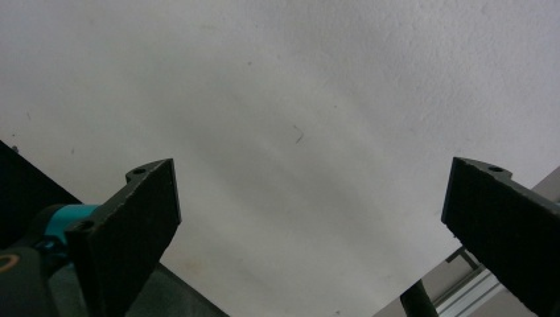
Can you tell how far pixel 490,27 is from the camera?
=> Approximately 13.4 centimeters.
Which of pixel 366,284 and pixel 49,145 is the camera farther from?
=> Pixel 366,284.
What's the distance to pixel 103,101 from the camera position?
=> Approximately 13.4 centimeters.
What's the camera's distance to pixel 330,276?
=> Approximately 16.1 centimeters.
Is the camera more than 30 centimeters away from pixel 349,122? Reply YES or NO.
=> NO.
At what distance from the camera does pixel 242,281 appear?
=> Approximately 16.0 centimeters.
